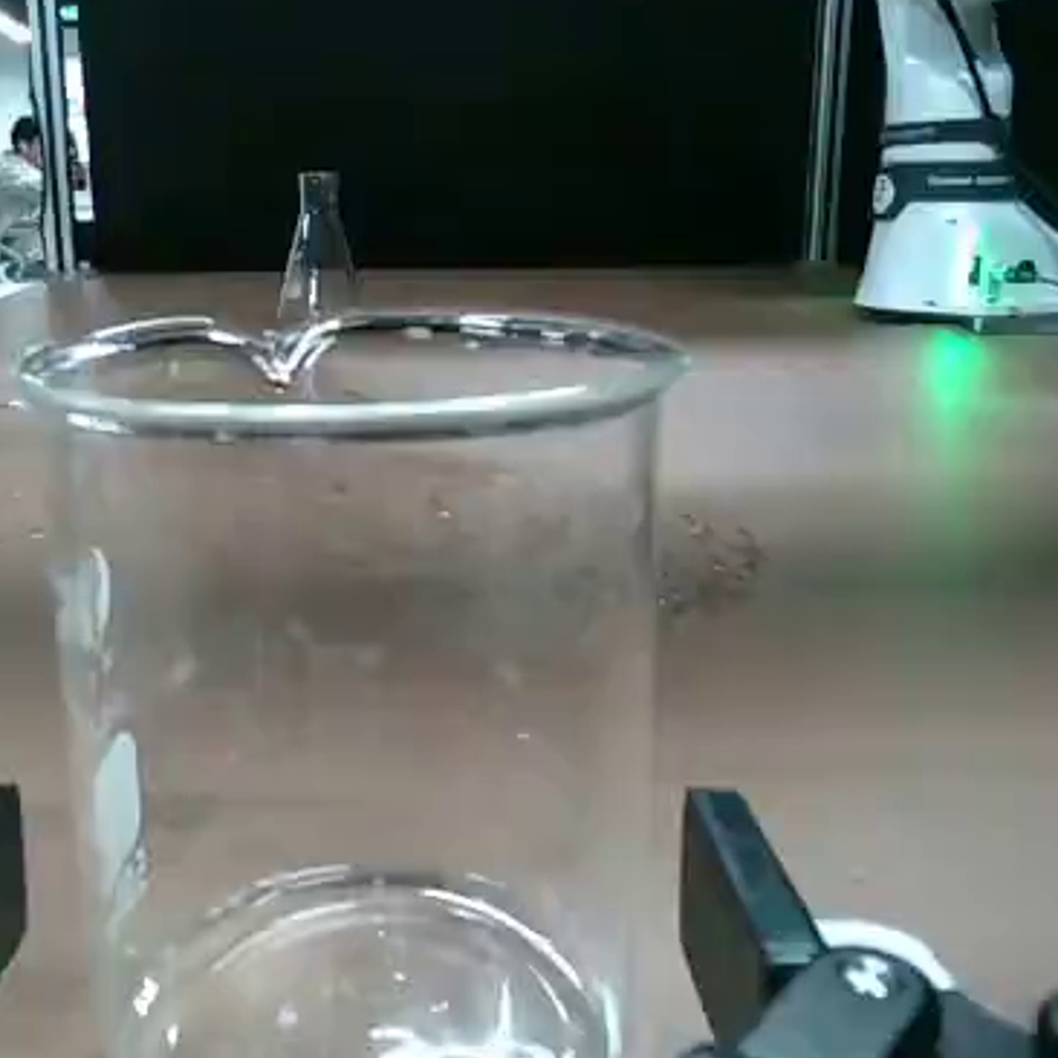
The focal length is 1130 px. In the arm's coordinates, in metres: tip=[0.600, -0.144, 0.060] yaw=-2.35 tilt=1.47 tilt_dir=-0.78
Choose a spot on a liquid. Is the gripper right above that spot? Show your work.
Liquid: at (345, 992)
Going straight down, the gripper lands at: (370, 1015)
Error right in the picture ≈ -0.004 m
Error up in the picture ≈ 0.004 m
Picture right, in the arm's axes = (cos(yaw), sin(yaw)) = (cos(-2.35), sin(-2.35)) = (-0.703, -0.711)
Picture up, in the arm's axes = (-sin(yaw), cos(yaw)) = (0.711, -0.703)
Move = error right × picture right + error up × picture up = -0.004 × (-0.703, -0.711) + 0.004 × (0.711, -0.703) = (0.006, 0.000) m
Goal = tip + move = (0.600, -0.144) + (0.006, 0.000) = (0.606, -0.144) m
Length of the move = √(0.006² + 0.000²) = 0.006 m
Lined up (within 0.02 m)? 0.006 < 0.02, so yes
